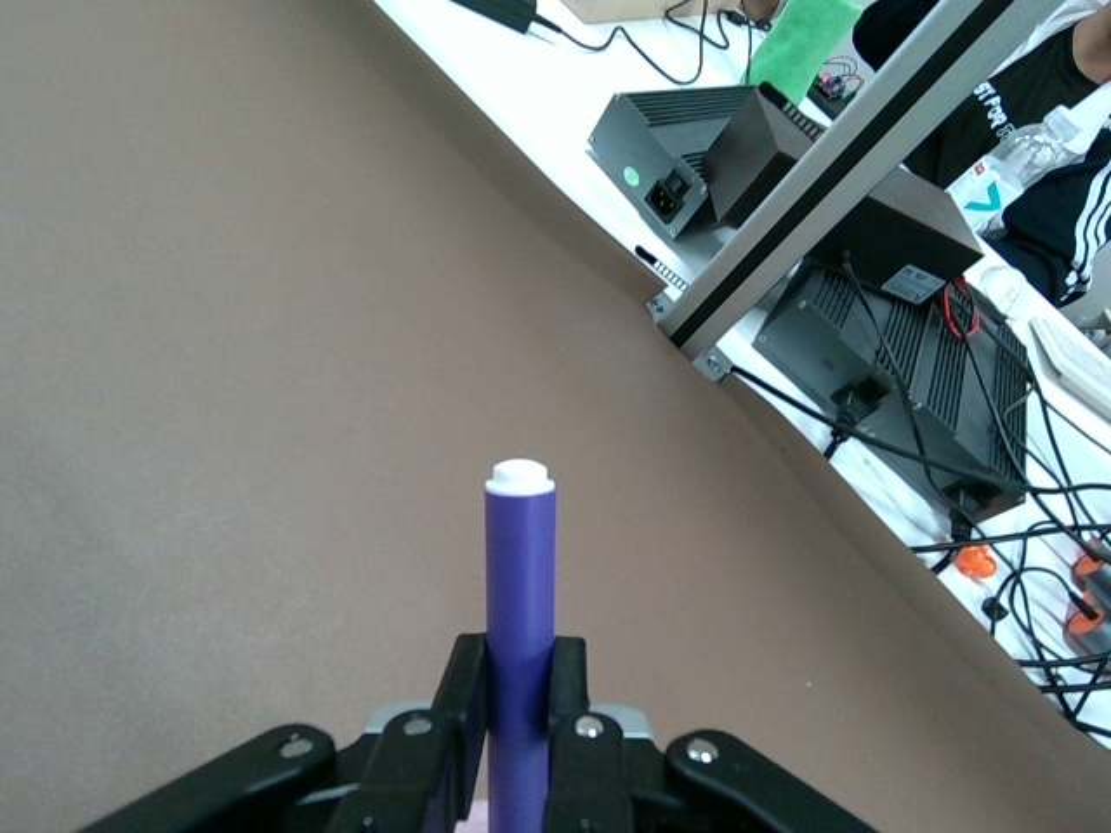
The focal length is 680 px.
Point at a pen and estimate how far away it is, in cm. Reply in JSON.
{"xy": [519, 606], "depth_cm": 14.8}
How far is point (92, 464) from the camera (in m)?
0.269
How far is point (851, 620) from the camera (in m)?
0.421
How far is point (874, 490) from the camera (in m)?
0.515
